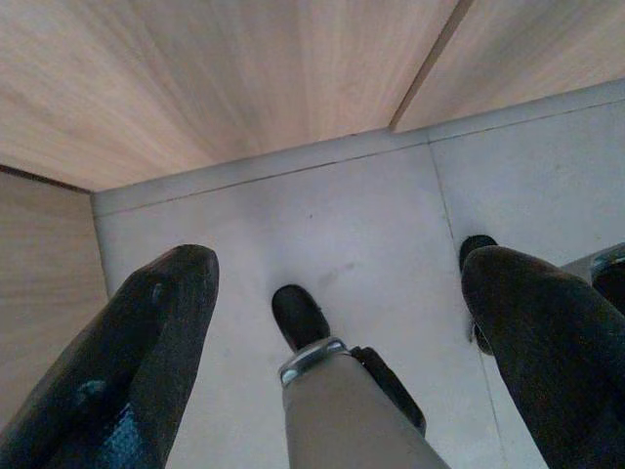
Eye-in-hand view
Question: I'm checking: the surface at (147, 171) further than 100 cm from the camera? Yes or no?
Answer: No

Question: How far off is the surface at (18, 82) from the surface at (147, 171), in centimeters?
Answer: roughly 28.1 cm

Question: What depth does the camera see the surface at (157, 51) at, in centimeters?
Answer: It's roughly 28.9 cm from the lens.

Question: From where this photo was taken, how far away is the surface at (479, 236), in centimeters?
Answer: Estimated at 65.1 cm.

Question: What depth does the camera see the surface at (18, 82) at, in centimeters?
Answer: I'd estimate 28.7 cm.

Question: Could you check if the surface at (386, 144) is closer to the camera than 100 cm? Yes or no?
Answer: Yes

